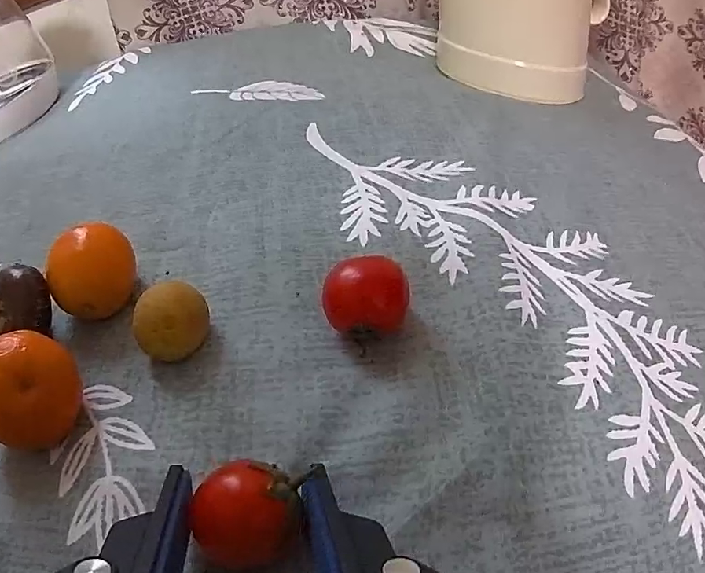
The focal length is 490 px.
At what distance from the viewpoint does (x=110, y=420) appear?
5.51 inches

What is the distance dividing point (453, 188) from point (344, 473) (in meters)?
0.148

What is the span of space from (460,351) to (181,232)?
134mm

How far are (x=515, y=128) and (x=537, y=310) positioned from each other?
0.509 feet

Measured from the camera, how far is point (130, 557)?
7.1cm

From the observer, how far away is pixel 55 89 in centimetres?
40.2

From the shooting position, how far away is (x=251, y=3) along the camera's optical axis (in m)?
0.504

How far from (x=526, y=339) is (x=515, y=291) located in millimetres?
23

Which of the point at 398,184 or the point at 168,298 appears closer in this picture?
the point at 168,298

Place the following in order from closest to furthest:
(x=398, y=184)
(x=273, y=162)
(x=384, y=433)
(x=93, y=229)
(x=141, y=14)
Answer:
(x=384, y=433)
(x=93, y=229)
(x=398, y=184)
(x=273, y=162)
(x=141, y=14)

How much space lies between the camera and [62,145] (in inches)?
11.94

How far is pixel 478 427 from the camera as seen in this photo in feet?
0.453

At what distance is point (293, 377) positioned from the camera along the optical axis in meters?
0.153

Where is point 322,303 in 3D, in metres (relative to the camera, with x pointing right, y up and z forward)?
(-0.010, -0.005, 0.162)

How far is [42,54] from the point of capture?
1.244ft

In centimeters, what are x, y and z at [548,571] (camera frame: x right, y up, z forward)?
(5.7, -7.1, 10.6)

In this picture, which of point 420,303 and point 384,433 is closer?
point 384,433

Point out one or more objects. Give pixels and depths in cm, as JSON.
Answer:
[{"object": "dark brown wrinkled fruit", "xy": [12, 312], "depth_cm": 14.5}, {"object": "small yellow-green round fruit", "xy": [170, 320], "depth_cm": 14.9}, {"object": "green stem", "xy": [280, 485], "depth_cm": 10.6}, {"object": "large orange mandarin", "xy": [23, 388], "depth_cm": 11.7}]
